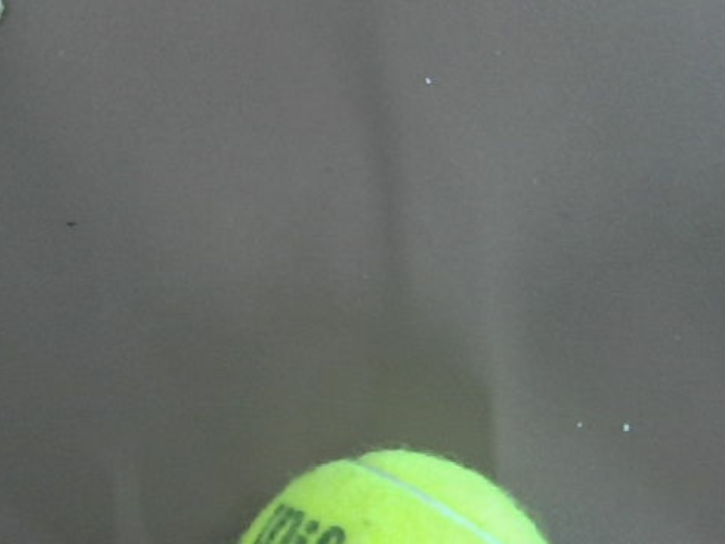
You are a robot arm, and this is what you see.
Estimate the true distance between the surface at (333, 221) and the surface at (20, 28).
around 3 inches
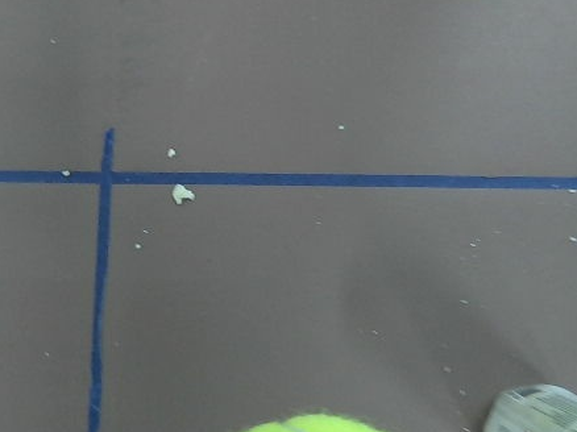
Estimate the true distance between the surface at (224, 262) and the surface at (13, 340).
around 7 inches
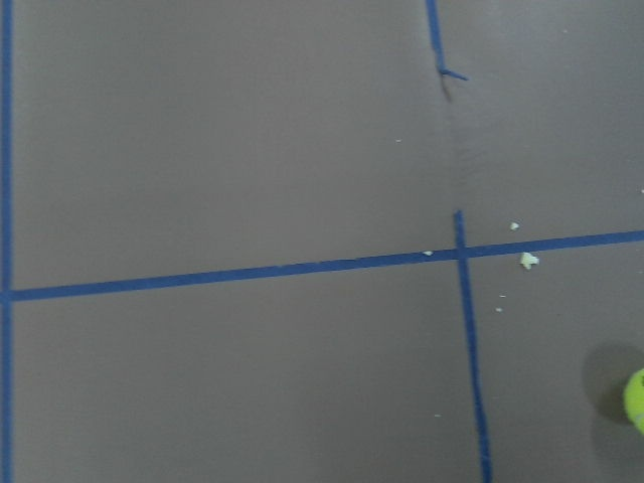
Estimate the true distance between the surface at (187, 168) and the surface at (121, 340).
around 6 inches
